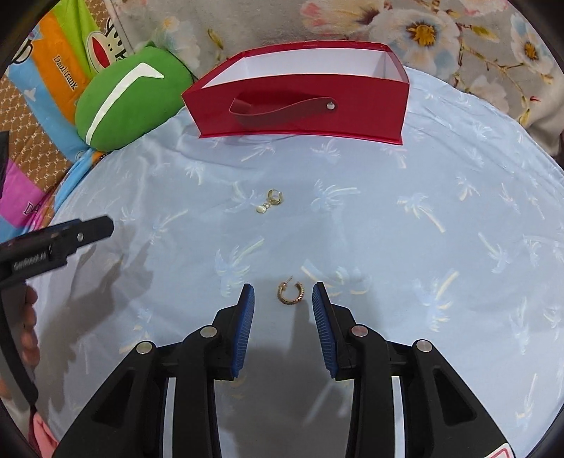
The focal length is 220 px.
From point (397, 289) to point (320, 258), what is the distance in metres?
0.063

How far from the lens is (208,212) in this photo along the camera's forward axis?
0.214m

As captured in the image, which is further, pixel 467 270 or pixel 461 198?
pixel 461 198

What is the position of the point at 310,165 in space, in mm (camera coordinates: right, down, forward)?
(31, -81, 238)

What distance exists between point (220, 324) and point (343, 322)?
0.053m

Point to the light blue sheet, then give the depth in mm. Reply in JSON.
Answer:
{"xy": [388, 218], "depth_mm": 178}

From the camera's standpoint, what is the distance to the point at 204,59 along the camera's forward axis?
407mm

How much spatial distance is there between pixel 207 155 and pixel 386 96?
0.253 m

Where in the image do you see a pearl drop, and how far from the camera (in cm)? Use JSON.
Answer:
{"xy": [269, 201], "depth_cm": 21.0}

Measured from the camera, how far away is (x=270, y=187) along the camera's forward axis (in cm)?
22.2

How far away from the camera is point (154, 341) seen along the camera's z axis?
0.137 meters

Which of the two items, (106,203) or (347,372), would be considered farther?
(106,203)

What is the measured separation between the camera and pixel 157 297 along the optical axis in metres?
0.160

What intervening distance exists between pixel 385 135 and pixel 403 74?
0.096 m

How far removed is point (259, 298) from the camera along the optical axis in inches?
5.98

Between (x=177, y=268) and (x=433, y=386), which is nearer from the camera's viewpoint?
(x=433, y=386)

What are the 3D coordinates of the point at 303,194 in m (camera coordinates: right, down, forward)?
(0.019, -0.041, 0.210)

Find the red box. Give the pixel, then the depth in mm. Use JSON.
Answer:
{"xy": [300, 106], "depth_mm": 233}

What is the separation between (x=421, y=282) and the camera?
139 mm

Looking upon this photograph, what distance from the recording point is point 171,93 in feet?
1.381

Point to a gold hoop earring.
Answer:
(290, 292)
